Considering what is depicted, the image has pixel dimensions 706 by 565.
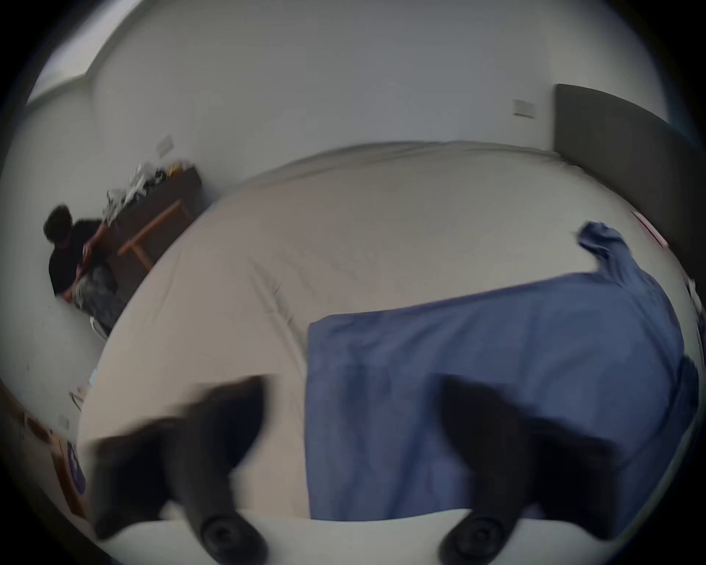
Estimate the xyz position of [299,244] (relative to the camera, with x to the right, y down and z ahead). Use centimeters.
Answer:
(-9.2, -6.7, 34.5)

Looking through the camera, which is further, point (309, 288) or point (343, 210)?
point (343, 210)

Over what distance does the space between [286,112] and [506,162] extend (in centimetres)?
99.1

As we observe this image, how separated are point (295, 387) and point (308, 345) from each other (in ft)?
0.15

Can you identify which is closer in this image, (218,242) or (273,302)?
(273,302)

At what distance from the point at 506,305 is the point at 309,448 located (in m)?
0.23

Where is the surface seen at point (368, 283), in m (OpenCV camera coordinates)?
(0.018, 0.000, 0.249)

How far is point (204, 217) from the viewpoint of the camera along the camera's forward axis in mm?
680

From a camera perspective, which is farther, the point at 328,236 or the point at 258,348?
the point at 328,236

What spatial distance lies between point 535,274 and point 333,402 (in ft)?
0.90

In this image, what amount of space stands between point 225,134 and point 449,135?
1212mm

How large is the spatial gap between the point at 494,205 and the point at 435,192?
122 mm

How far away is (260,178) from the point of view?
0.87 metres

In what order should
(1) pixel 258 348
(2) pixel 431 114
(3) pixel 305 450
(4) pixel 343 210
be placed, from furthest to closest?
(2) pixel 431 114 → (4) pixel 343 210 → (1) pixel 258 348 → (3) pixel 305 450

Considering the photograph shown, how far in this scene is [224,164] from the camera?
3.130 feet

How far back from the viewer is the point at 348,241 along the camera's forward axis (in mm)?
318

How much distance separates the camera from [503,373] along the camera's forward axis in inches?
5.36

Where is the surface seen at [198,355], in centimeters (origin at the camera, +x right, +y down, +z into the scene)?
(-21.0, 9.8, 22.1)

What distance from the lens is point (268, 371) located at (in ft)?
0.63

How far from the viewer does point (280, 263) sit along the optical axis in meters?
0.32

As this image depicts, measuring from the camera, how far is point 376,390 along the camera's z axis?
6.17 inches

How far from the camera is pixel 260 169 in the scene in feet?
3.29

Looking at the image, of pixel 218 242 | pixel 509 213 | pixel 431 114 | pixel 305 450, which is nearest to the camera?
pixel 305 450
